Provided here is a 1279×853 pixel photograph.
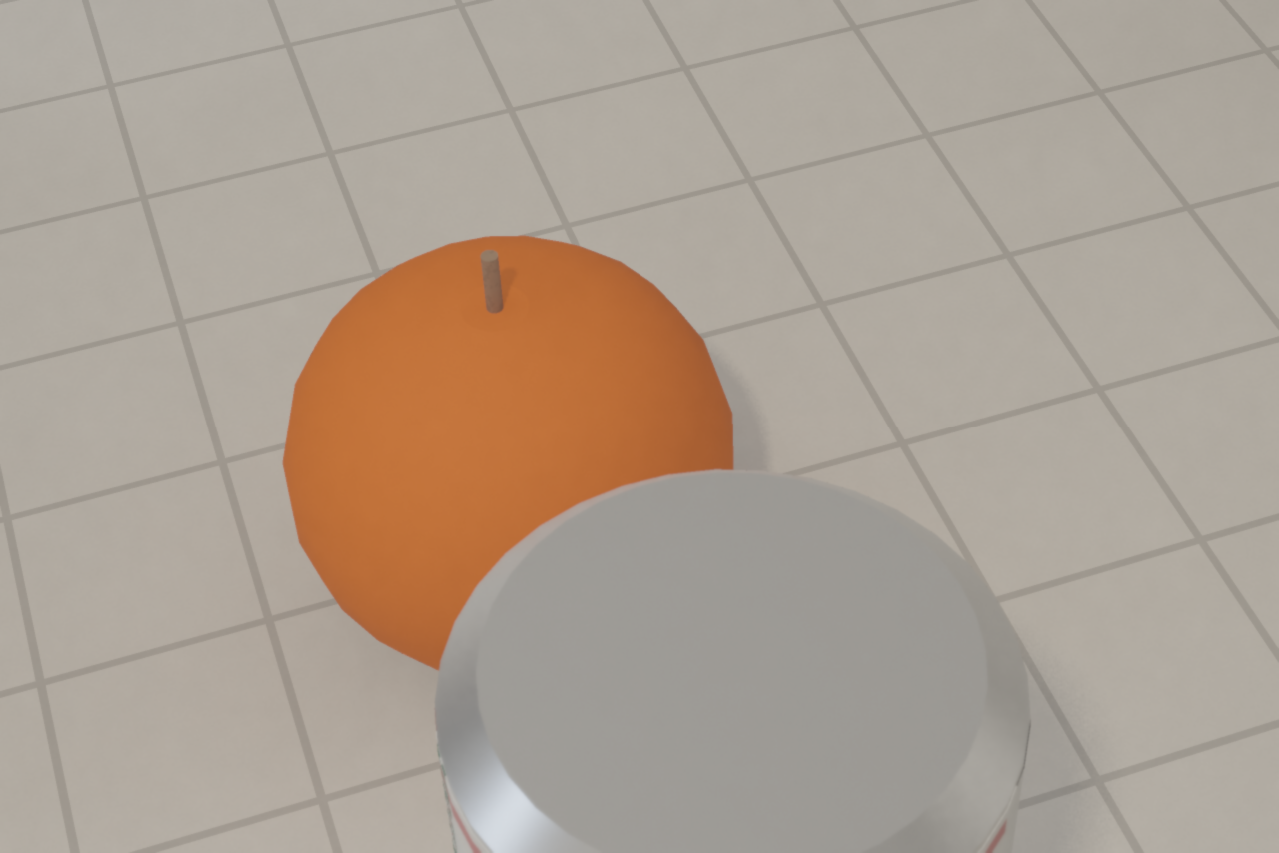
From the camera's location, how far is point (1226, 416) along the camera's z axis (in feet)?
1.34

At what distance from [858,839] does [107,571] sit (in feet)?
0.74

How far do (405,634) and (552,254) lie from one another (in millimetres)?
61

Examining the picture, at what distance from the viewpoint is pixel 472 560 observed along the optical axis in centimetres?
33.1

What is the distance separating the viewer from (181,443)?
1.349 feet

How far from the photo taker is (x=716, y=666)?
0.20 meters

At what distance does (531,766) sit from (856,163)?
276mm

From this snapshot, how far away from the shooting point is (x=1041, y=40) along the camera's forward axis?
0.48 metres

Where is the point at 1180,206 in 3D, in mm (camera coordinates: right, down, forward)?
(103, -42, 445)

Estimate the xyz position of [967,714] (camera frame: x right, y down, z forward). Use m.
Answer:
(0.028, 0.025, 0.201)

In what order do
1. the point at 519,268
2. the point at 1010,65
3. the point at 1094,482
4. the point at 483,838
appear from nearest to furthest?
1. the point at 483,838
2. the point at 519,268
3. the point at 1094,482
4. the point at 1010,65

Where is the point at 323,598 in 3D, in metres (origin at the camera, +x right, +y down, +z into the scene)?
(-0.052, 0.028, 0.386)

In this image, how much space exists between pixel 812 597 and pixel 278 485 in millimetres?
208

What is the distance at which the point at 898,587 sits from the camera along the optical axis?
0.21 metres

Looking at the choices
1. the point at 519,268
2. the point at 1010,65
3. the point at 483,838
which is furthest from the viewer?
the point at 1010,65

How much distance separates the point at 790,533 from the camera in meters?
0.22

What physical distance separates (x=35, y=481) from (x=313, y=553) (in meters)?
0.08

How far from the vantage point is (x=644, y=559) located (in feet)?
0.70

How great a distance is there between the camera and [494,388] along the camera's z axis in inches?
13.01

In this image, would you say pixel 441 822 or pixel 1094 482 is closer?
pixel 441 822

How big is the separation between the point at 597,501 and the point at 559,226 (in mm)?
232

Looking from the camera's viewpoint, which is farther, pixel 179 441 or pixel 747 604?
pixel 179 441
